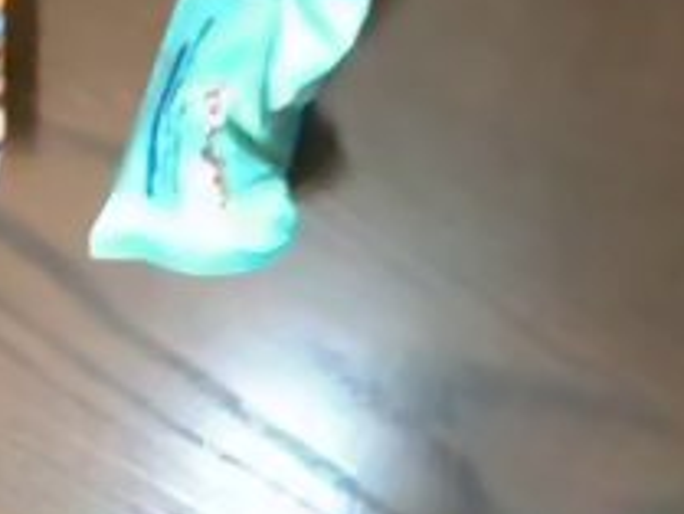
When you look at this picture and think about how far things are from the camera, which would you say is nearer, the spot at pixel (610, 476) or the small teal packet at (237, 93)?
small teal packet at (237, 93)

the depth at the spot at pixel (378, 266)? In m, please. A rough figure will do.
0.37

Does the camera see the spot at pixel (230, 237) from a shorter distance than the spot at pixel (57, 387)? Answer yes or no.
yes

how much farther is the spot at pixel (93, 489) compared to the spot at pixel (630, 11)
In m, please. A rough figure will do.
0.05

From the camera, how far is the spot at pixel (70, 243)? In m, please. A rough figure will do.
0.39

